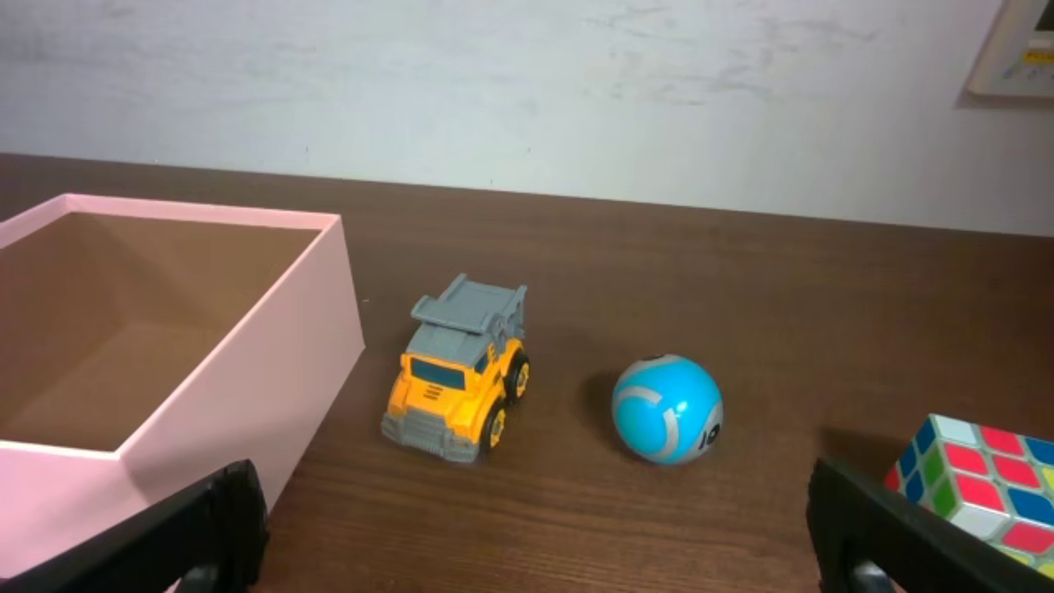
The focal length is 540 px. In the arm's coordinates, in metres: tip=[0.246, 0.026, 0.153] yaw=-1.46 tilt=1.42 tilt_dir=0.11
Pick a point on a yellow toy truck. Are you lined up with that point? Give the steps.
Yellow toy truck: pixel (458, 371)
Where the gripper would land if lowered straight down: below the picture
Offset right in the picture ≈ -0.031 m
Offset up in the picture ≈ 0.149 m
Picture right, in the arm's axes = (cos(yaw), sin(yaw)) = (cos(-1.46), sin(-1.46)) = (0.111, -0.994)
Picture up, in the arm's axes = (-sin(yaw), cos(yaw)) = (0.994, 0.111)
Move = offset right · picture right + offset up · picture up = -0.031 · (0.111, -0.994) + 0.149 · (0.994, 0.111) = (0.145, 0.047) m
Goal = tip + move = (0.246, 0.026) + (0.145, 0.047) = (0.391, 0.073) m
Length of the move = √(0.145² + 0.047²) = 0.152 m
Lined up (within 0.02 m)? 0.152 ≥ 0.02, so no
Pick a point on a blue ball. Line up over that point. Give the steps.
Blue ball: pixel (667, 409)
Where the gripper would land if lowered straight down: below the picture
Offset right in the picture ≈ 0.077 m
Offset up in the picture ≈ 0.136 m
Picture right, in the arm's axes = (cos(yaw), sin(yaw)) = (cos(-1.46), sin(-1.46)) = (0.111, -0.994)
Picture up, in the arm's axes = (-sin(yaw), cos(yaw)) = (0.994, 0.111)
Move = offset right · picture right + offset up · picture up = 0.077 · (0.111, -0.994) + 0.136 · (0.994, 0.111) = (0.144, -0.061) m
Goal = tip + move = (0.246, 0.026) + (0.144, -0.061) = (0.390, -0.035) m
Length of the move = √(0.144² + (-0.061)²) = 0.156 m
Lined up to begin with (within 0.02 m)? 0.156 ≥ 0.02, so no
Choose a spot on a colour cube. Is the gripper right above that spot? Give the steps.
Colour cube: pixel (975, 480)
Where the gripper would land if lowered straight down: below the picture
Offset right in the picture ≈ 0.200 m
Offset up in the picture ≈ 0.089 m
Picture right, in the arm's axes = (cos(yaw), sin(yaw)) = (cos(-1.46), sin(-1.46)) = (0.111, -0.994)
Picture up, in the arm's axes = (-sin(yaw), cos(yaw)) = (0.994, 0.111)
Move = offset right · picture right + offset up · picture up = 0.200 · (0.111, -0.994) + 0.089 · (0.994, 0.111) = (0.111, -0.189) m
Goal = tip + move = (0.246, 0.026) + (0.111, -0.189) = (0.357, -0.163) m
Length of the move = √(0.111² + (-0.189)²) = 0.219 m
Lined up (within 0.02 m)? 0.219 ≥ 0.02, so no
